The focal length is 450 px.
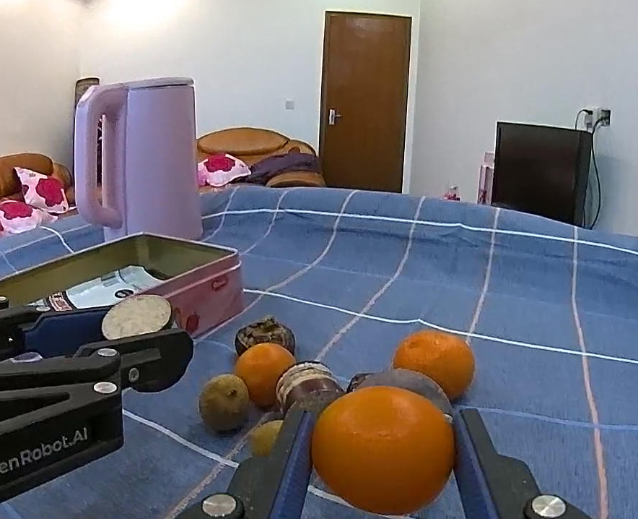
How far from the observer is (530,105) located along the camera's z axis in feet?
6.620

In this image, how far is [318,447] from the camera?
10.2 cm

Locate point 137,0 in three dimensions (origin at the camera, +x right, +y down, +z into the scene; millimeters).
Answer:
(-1969, -2719, 3792)

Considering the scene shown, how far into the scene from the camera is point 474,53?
2708 millimetres

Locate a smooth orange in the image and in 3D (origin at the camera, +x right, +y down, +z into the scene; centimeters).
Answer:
(383,452), at (1.4, 4.4, 9.5)

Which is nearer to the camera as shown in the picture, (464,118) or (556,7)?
(556,7)

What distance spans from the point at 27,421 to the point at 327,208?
0.463m

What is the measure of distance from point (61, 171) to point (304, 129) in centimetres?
233.8

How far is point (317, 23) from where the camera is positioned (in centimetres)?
401.0

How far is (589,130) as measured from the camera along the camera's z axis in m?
1.493

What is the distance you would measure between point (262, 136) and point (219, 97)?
69.7 centimetres

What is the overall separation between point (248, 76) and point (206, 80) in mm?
428

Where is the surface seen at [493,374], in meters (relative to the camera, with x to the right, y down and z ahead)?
(0.110, 0.072, 0.260)

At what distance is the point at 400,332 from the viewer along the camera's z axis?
316mm

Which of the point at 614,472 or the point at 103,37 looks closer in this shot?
the point at 614,472

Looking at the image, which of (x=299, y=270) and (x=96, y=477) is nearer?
(x=96, y=477)

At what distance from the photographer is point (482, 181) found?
2.371 meters

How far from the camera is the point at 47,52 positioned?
326.6cm
